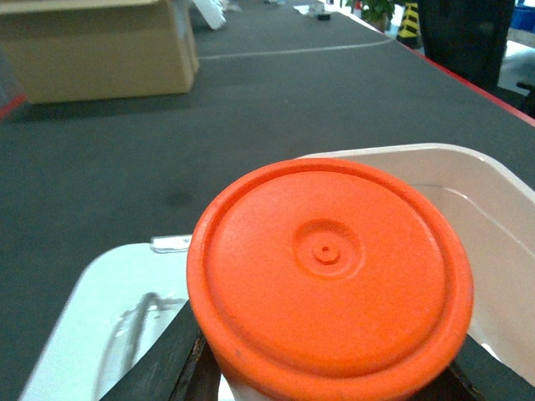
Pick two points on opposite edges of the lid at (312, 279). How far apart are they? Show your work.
True size ≈ 5.2 cm
Endpoints: (187, 279), (471, 279)
Size in pixels = 471 − 187 = 284 px
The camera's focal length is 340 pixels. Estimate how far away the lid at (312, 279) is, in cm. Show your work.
Distance = focal length × true size ÷ size in pixels = 340 × 5.2 ÷ 284 = 6.2 cm
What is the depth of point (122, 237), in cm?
50.9
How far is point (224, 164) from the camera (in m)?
0.656
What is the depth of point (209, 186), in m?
0.599
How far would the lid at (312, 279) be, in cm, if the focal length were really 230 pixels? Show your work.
Distance = focal length × true size ÷ size in pixels = 230 × 5.2 ÷ 284 = 4.2 cm
